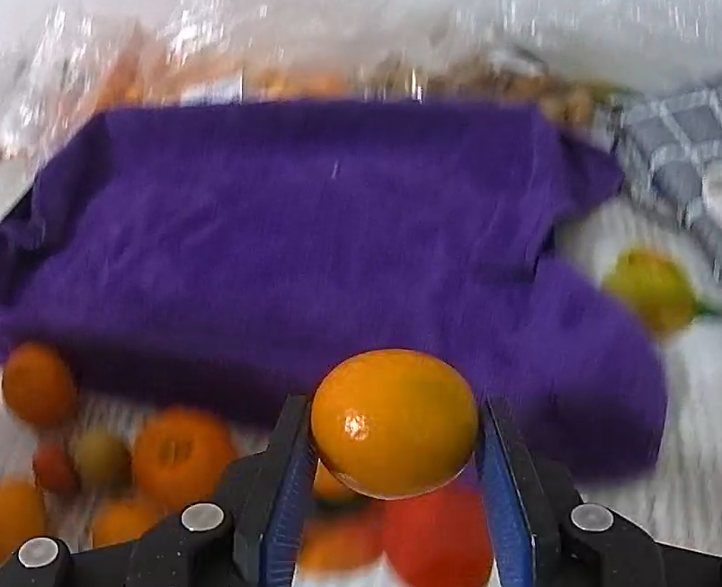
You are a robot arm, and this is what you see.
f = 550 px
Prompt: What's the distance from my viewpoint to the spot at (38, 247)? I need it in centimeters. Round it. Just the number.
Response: 31

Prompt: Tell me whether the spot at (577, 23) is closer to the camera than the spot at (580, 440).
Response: No

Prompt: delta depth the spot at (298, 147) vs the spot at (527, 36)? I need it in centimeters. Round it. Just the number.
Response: 6

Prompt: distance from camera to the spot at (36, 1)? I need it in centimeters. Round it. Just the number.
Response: 45

